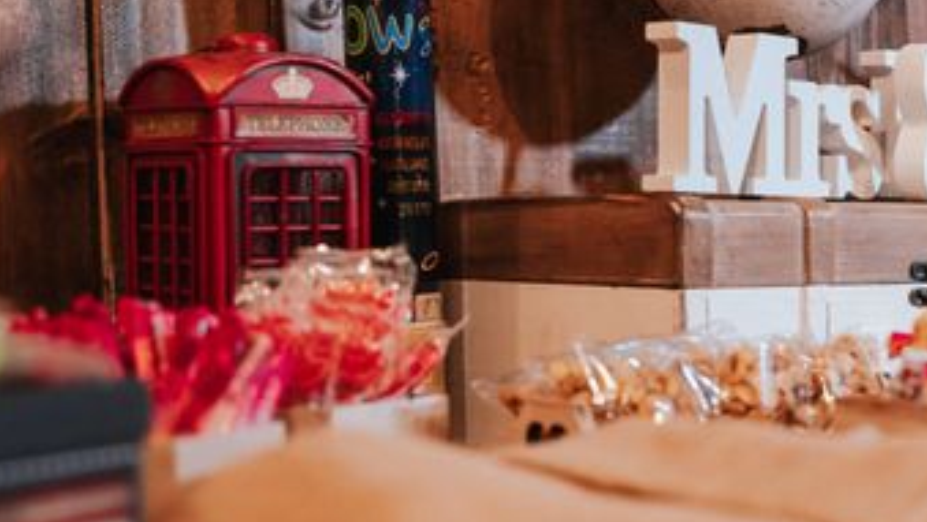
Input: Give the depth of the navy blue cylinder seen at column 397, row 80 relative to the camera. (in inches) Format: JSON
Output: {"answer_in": 58.8}
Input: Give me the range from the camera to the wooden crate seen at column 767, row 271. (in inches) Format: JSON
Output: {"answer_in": 55.9}
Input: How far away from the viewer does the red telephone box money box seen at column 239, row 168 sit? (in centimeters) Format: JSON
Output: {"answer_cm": 135.8}
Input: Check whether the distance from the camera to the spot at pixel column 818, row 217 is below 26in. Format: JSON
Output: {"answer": false}
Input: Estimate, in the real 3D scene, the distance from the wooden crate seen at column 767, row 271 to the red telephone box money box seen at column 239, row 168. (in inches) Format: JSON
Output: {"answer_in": 11.0}
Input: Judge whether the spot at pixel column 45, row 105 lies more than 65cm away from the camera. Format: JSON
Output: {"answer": true}
